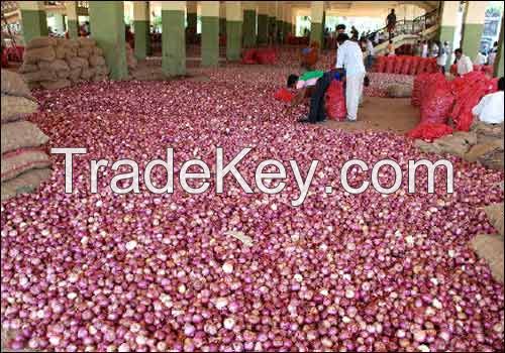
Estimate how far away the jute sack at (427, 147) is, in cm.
540.6
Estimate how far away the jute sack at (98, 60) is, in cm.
999.2
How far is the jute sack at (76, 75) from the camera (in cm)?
925.0
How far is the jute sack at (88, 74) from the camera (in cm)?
964.8
